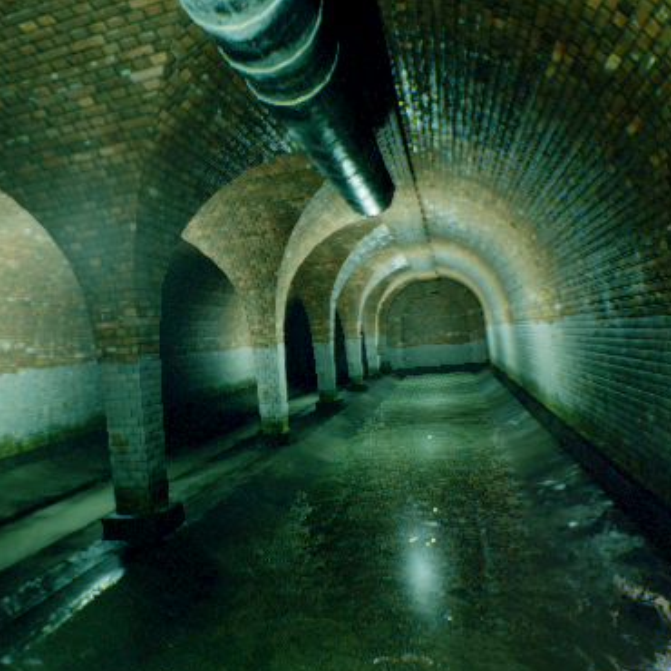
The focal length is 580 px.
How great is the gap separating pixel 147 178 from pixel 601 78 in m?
3.66

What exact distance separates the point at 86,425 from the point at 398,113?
9.76m

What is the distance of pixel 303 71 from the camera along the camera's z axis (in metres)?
3.44

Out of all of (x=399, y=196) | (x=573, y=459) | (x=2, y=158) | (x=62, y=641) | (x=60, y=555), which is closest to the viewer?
(x=62, y=641)

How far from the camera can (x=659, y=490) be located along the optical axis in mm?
5434

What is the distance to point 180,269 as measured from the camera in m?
15.4

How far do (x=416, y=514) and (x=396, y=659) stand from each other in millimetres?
3475

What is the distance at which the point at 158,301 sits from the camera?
240 inches

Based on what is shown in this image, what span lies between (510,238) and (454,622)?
7.67 meters

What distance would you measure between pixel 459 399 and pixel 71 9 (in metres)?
16.5

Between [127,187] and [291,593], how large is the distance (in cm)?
402

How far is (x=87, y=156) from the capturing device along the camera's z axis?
16.5ft

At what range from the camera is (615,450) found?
6.76 m

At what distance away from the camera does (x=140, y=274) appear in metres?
5.68

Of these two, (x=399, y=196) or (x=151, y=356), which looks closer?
(x=151, y=356)

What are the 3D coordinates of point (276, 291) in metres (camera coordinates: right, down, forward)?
(-1.12, -0.80, 10.44)

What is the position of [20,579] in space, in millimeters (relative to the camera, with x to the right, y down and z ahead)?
(-3228, 2507, 5485)

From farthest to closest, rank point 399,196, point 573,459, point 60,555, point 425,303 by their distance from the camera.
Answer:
1. point 425,303
2. point 399,196
3. point 573,459
4. point 60,555

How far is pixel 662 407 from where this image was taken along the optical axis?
16.8 feet

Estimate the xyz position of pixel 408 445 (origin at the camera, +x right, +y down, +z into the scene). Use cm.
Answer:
(144, 230, 1246)

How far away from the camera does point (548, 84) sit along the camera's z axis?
4.93 meters

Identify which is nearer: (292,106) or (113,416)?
(292,106)

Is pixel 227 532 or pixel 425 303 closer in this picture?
pixel 227 532
